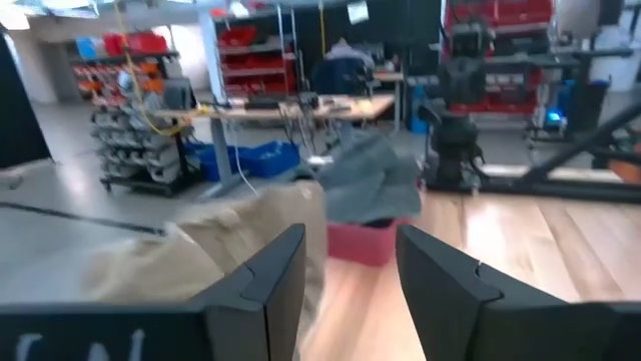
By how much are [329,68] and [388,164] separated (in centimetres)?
311.7

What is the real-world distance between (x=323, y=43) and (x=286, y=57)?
59.8 centimetres

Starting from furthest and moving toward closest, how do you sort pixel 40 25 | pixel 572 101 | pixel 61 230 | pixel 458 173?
pixel 40 25 > pixel 572 101 > pixel 61 230 > pixel 458 173

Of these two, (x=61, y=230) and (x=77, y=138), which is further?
(x=77, y=138)

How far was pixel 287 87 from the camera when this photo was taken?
5.18 m

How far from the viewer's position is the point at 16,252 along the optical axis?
94.53 inches

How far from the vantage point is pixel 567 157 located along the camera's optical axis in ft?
2.29

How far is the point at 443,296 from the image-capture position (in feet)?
0.24

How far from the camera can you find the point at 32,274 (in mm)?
2133

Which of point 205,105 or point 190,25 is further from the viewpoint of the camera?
point 190,25

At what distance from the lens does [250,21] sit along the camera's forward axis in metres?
4.97

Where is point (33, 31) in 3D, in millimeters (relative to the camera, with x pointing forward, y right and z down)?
(4805, -4329, -2272)

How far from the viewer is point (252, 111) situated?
258.8 centimetres

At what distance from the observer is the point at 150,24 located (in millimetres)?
4675

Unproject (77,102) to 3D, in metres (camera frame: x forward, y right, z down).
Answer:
(5.430, -4.158, -1.369)

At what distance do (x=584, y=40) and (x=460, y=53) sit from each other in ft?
16.06

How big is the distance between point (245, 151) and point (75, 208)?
1.73m

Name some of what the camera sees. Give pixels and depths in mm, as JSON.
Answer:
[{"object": "grey hat", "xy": [366, 186], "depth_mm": 547}, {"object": "tan hat", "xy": [230, 251], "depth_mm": 272}]
